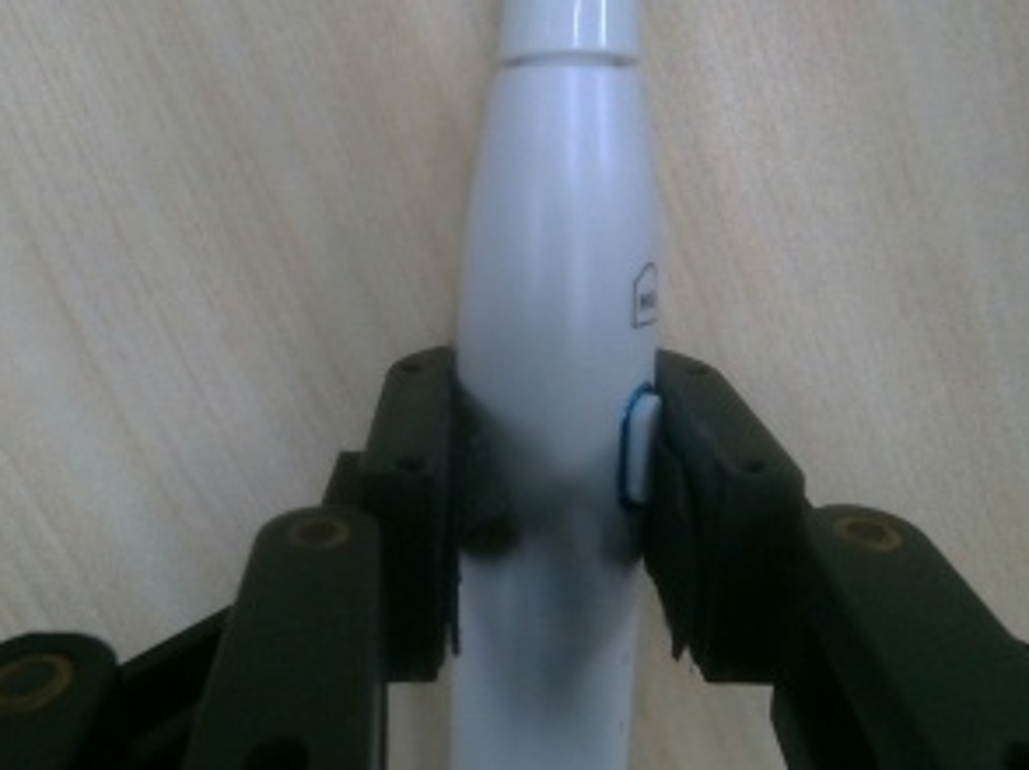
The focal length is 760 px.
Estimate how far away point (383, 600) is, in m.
0.064
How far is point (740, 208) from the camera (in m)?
0.111
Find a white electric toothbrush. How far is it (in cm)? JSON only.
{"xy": [554, 341], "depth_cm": 8.3}
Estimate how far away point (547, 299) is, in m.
0.082
